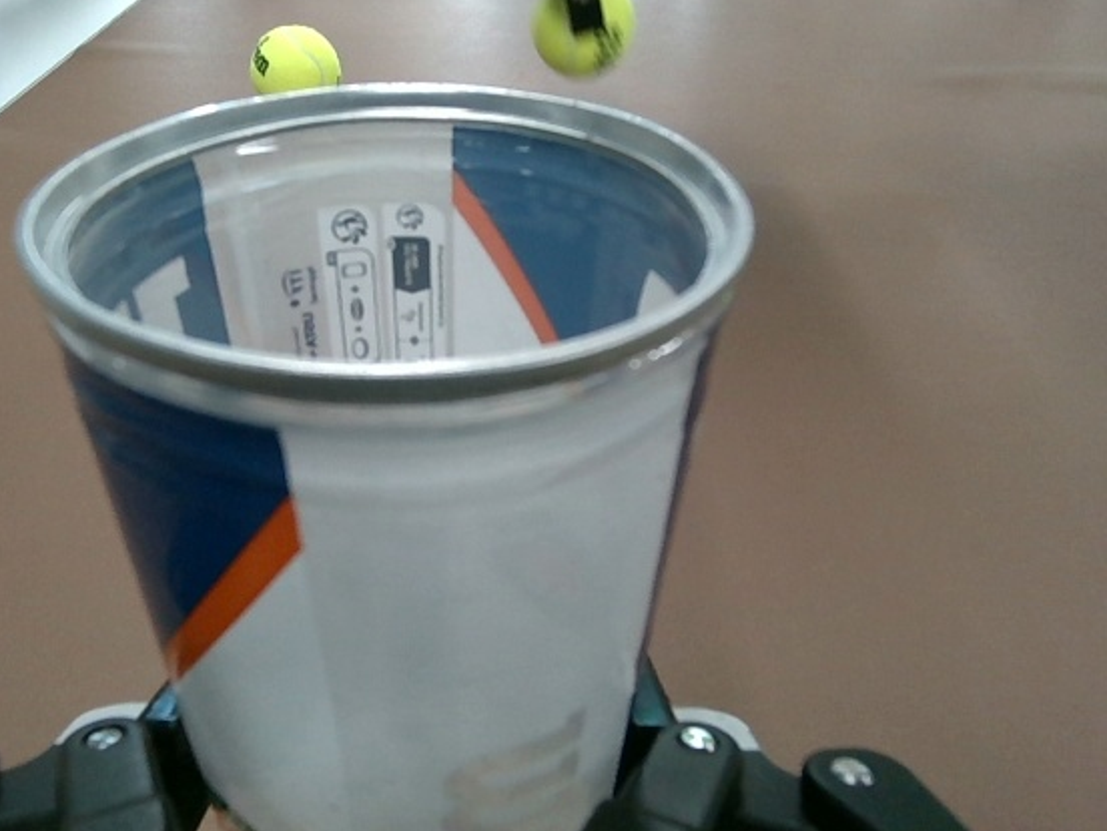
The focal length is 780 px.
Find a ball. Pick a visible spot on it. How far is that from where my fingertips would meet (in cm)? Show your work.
Where the fingertips would meet: pixel (422, 684), depth: about 16.4 cm
Ball: pixel (293, 59), depth: about 54.1 cm
Ahead = object depth - fingertip depth = 54.1 - 16.4 = 37.7 cm
Right of the fingertips: about -11.4 cm
Down from the fingertips: about -29.3 cm
Distance = sqrt(ahead^2 + right^2 + down^2) = sqrt(37.7^2 + (-11.4)^2 + (-29.3)^2) = 49.1 cm
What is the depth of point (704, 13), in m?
0.817
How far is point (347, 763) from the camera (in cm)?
10.0
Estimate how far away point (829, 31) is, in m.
0.778
